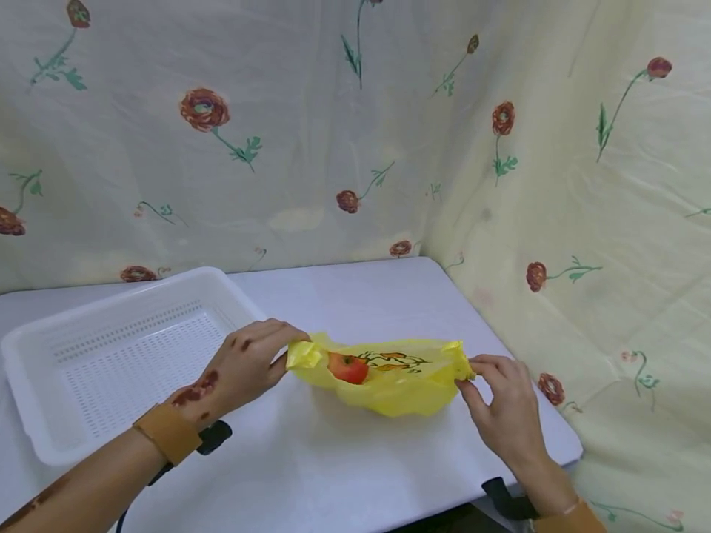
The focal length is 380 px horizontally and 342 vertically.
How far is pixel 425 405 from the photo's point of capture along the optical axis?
1.792 feet

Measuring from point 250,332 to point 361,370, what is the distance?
0.316m

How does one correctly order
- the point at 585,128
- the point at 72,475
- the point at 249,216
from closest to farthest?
the point at 72,475 → the point at 585,128 → the point at 249,216

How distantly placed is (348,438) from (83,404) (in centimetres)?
41.9

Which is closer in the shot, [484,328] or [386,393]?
[386,393]

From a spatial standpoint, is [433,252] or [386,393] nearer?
[386,393]

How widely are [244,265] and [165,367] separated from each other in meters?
0.299

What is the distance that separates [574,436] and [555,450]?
48 millimetres

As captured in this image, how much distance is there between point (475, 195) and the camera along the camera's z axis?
2.881 ft

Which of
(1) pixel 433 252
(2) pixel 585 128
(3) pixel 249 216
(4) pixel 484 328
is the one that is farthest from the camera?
(1) pixel 433 252

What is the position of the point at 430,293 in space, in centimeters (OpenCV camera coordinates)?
(18.6, 7.6, 95.3)

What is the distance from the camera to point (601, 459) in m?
0.675

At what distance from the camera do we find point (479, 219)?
88.0cm

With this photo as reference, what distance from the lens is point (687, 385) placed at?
0.540 m

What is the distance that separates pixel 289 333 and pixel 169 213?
448 mm

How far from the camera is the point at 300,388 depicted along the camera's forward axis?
659 millimetres

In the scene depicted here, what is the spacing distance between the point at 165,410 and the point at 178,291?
417 millimetres

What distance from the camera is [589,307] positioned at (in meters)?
0.656

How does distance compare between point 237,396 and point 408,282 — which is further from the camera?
point 408,282

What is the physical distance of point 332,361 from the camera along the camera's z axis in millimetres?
648

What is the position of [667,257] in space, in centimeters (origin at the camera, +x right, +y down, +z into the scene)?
(43.1, -1.4, 54.2)

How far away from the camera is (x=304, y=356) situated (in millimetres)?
397

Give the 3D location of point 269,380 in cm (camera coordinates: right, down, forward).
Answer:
(-9.2, 13.5, 39.7)
